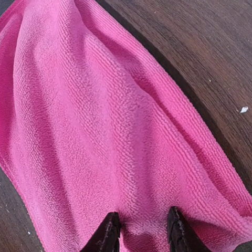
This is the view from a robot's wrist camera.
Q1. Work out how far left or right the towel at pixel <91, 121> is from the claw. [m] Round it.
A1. left by 0.03 m

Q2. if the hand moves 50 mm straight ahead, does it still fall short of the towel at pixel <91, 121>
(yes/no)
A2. no

